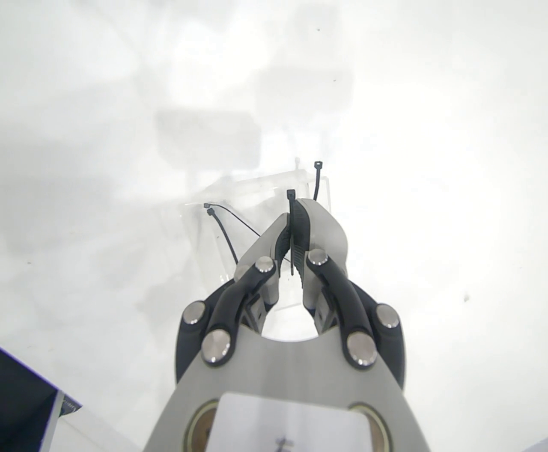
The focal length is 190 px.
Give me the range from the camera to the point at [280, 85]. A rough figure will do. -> 14 cm.
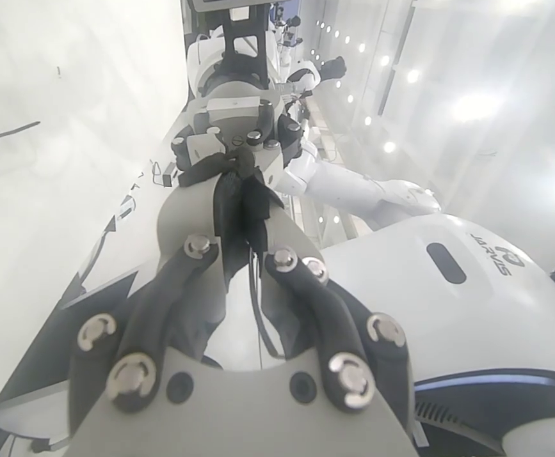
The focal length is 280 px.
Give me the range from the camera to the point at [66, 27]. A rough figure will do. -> 25 cm.
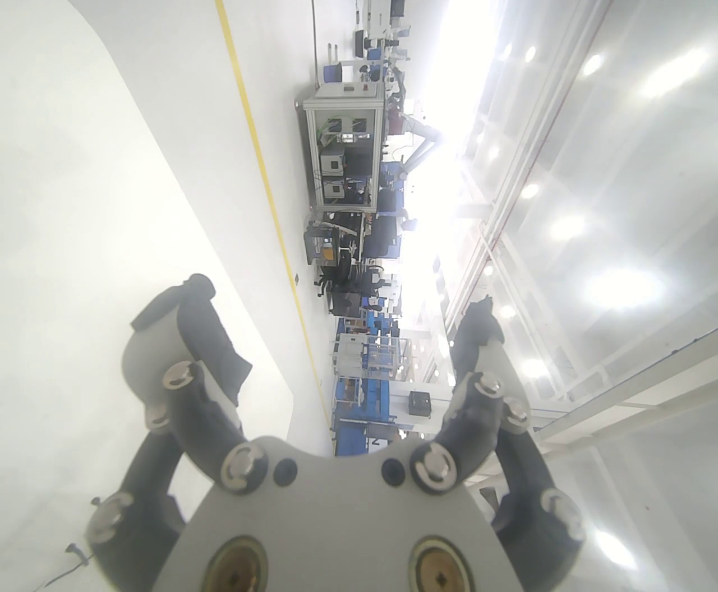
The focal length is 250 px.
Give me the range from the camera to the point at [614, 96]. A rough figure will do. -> 395 cm.
